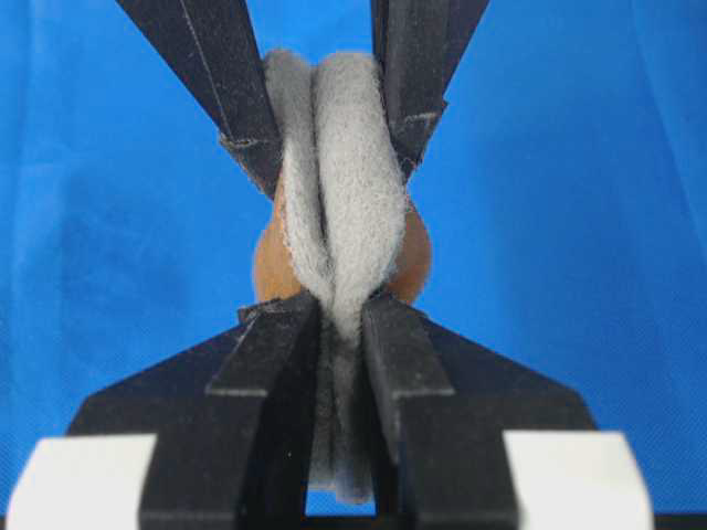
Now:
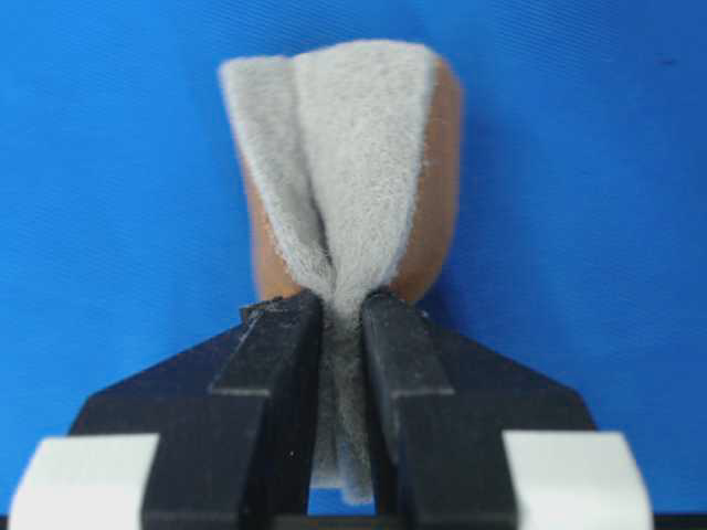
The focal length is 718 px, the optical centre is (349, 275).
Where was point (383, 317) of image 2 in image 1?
on the gripper
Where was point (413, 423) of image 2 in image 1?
on the gripper
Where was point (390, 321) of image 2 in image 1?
on the gripper
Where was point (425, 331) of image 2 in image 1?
on the gripper
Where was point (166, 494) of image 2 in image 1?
on the gripper
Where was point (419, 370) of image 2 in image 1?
on the gripper
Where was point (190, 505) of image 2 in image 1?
on the gripper
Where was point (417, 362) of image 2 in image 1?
on the gripper
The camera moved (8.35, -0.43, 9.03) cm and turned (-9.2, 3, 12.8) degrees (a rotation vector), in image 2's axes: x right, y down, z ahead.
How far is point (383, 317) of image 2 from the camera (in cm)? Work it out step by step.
Same point in image 1: it moves with the camera, so can't triangulate
Depth ≈ 11.8 cm
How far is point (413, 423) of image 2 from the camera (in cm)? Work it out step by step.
Same point in image 1: it moves with the camera, so can't triangulate
Depth ≈ 7.7 cm
